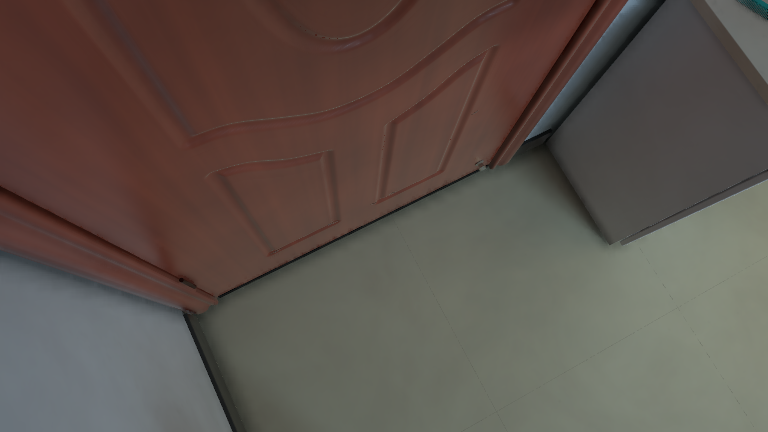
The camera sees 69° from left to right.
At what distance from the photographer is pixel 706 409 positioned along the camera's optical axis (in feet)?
4.942

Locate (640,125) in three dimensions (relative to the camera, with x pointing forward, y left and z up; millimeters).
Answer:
(1256, -577, 204)

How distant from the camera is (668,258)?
5.292 ft

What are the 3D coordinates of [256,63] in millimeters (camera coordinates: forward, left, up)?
(611, 140, 167)

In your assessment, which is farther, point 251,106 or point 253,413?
point 253,413

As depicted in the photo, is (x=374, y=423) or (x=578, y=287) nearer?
(x=374, y=423)

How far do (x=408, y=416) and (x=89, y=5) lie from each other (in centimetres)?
127.1

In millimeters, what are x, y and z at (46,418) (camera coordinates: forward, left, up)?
(624, 377, -226)

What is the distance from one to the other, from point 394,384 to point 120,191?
38.30 inches

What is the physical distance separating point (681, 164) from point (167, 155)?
1.032 meters

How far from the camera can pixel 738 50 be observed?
0.934 meters

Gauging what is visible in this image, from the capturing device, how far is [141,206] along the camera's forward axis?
791mm

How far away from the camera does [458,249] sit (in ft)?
5.216

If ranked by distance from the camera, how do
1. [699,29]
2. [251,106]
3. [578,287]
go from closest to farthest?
[251,106] → [699,29] → [578,287]

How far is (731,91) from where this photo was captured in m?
0.991

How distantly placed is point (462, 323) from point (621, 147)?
614mm

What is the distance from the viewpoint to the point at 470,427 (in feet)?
4.806

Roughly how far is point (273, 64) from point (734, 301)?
5.035 feet

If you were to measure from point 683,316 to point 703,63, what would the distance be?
2.718 ft

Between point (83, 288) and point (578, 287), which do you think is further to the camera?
point (578, 287)

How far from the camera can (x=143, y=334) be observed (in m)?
1.064

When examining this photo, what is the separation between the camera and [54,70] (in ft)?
1.564

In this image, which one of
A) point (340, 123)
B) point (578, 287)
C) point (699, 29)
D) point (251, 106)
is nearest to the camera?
point (251, 106)
